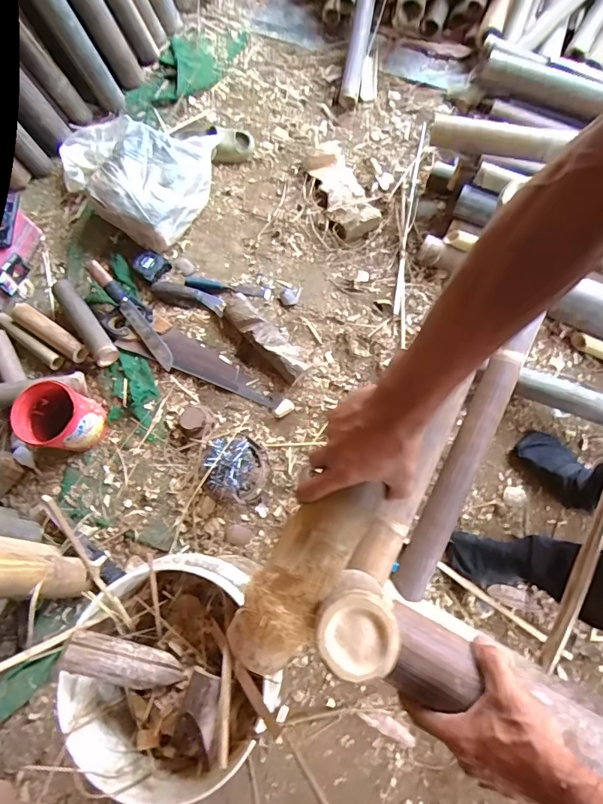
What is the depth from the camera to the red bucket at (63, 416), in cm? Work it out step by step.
Opposite edges: (9, 416), (106, 416)
Actual size parallel to the image plane ≈ 22.5 cm
Size in pixels = 106 - 9 = 97 px
Focal length ≈ 430 px
Distance = focal length × actual size / size in pixels = 430 × 22.5 / 97 = 99.7 cm
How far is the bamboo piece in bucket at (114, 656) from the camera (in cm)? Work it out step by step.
Opposite edges: (64, 647), (184, 679)
Actual size parallel to the image plane ≈ 18.0 cm
Size in pixels = √((184 - 64)² + (679 - 647)²) = 124 px
Distance = focal length × actual size / size in pixels = 430 × 18.0 / 124 = 62.4 cm
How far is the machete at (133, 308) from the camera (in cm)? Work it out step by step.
Opposite edges: (92, 259), (173, 364)
Actual size parallel to the image plane ≈ 34.0 cm
Size in pixels = √((173 - 92)² + (364 - 259)²) = 133 px
Distance = focal length × actual size / size in pixels = 430 × 34.0 / 133 = 109.9 cm
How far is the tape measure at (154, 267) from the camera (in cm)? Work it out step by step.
Opposite edges: (138, 254), (161, 277)
Actual size parallel to the image plane ≈ 8.8 cm
Size in pixels = √((161 - 138)² + (277 - 254)²) = 33 px
Distance = focal length × actual size / size in pixels = 430 × 8.8 / 33 = 114.7 cm
